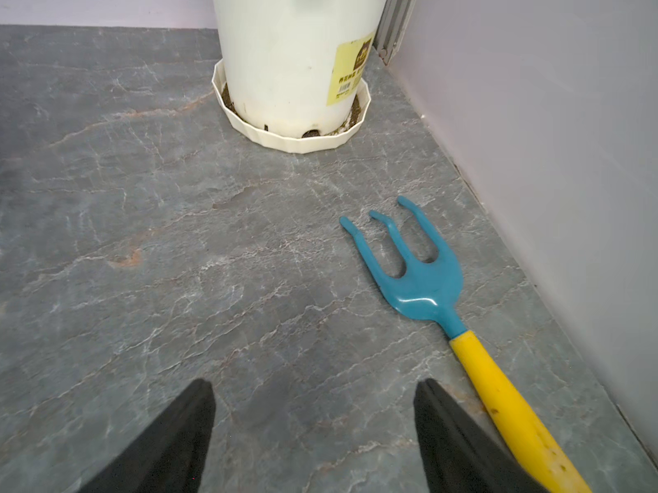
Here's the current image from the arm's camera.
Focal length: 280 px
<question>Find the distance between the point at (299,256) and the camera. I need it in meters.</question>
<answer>0.213 meters</answer>
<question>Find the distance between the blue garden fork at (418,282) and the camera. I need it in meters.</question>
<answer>0.213 meters</answer>
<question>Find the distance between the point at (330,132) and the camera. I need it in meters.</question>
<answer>0.277 meters</answer>
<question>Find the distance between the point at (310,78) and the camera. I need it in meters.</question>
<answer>0.217 meters</answer>
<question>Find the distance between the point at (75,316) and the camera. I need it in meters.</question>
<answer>0.160 meters</answer>
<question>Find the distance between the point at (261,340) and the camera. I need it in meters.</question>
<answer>0.178 meters</answer>
